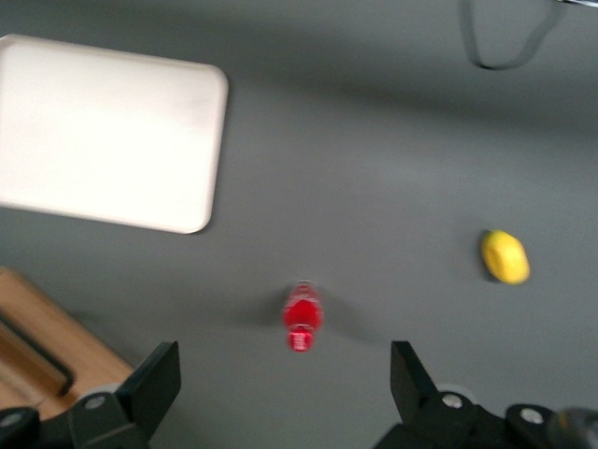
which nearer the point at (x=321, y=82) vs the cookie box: No cookie box in this image
camera range to the black handle at (x=53, y=362): 52.0 cm
range to the red bottle: 46.4 cm
